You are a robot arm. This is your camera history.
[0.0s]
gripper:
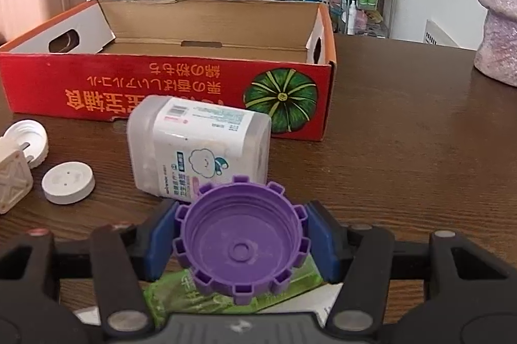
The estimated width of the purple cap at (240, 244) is 0.046 metres.
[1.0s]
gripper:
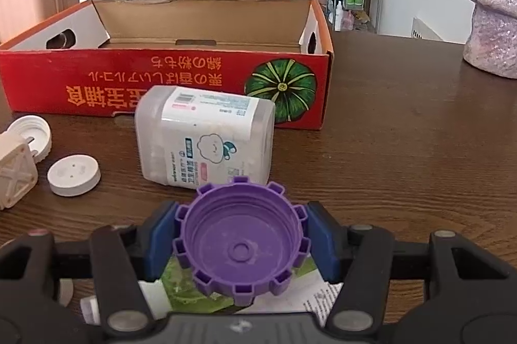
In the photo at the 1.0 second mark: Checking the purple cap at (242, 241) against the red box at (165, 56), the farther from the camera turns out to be the red box.
